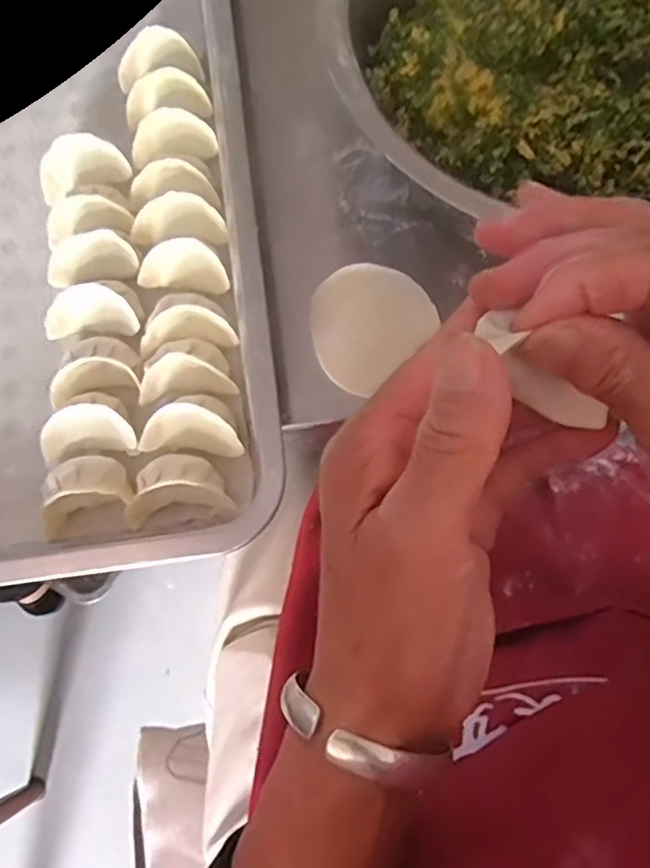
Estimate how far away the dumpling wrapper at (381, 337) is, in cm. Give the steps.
Edges: (321, 368), (412, 279)
True size ≈ 7.5 cm
Apparent size = √((412 − 321)² + (368 − 279)²) = 127 px
Focal length ≈ 650 px
Depth = focal length × true size ÷ apparent size = 650 × 7.5 ÷ 127 = 38.4 cm
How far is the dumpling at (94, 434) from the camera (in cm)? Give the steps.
Edges: (39, 444), (134, 430)
True size ≈ 5.3 cm
Apparent size = √((134 − 39)² + (444 − 430)²) = 96 px
Depth = focal length × true size ÷ apparent size = 650 × 5.3 ÷ 96 = 35.9 cm
